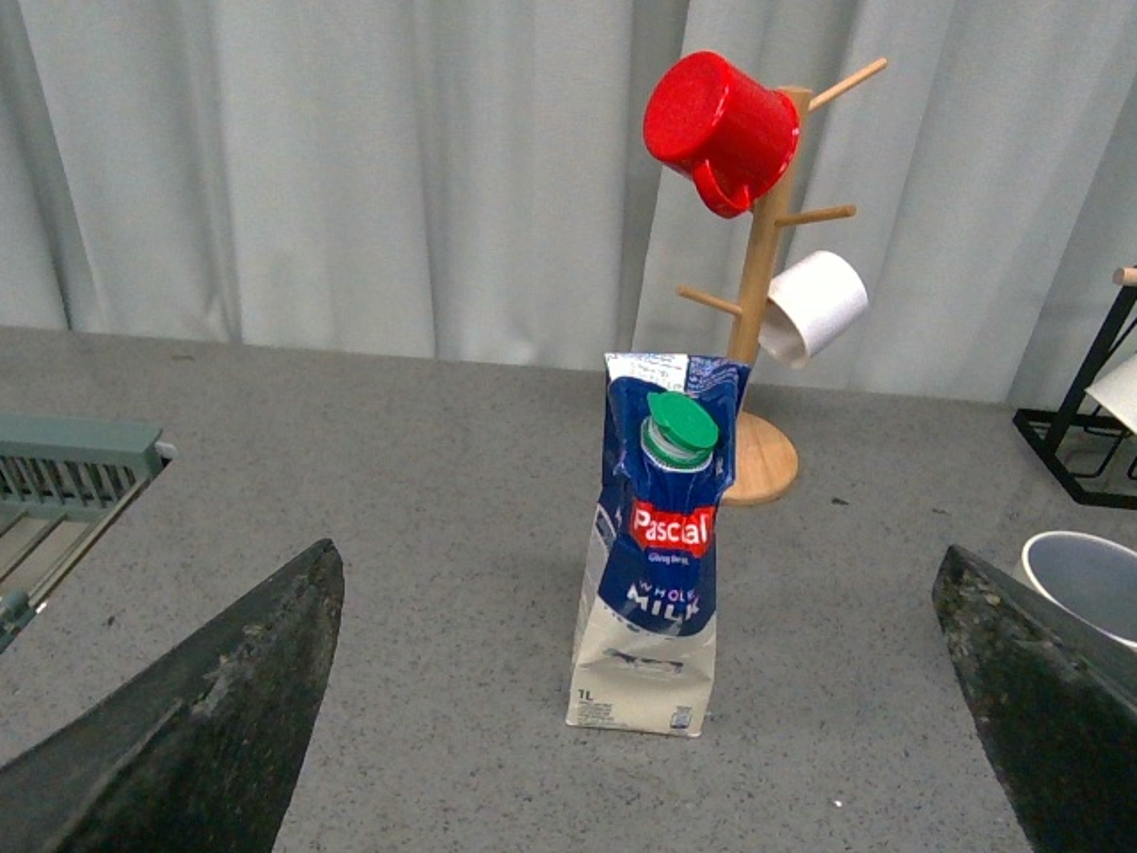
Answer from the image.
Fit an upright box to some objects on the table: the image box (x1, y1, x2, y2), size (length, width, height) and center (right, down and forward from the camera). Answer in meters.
1. blue milk carton: [567, 354, 750, 737]; [0.079, 0.069, 0.200]; [0.038, 0.076, 0.343] m

